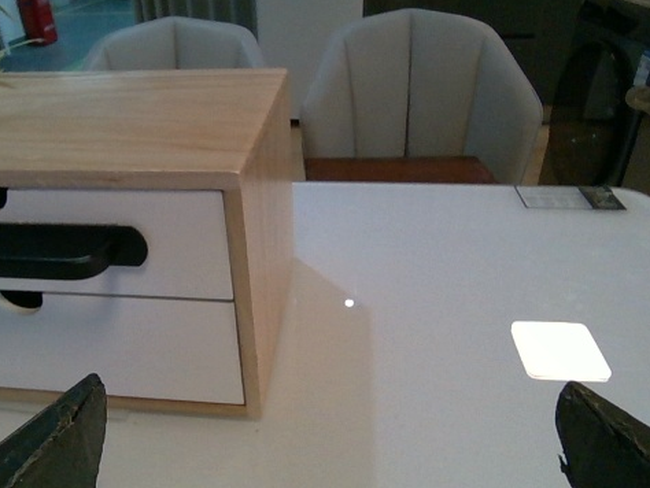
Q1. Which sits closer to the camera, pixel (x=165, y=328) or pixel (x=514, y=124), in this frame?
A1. pixel (x=165, y=328)

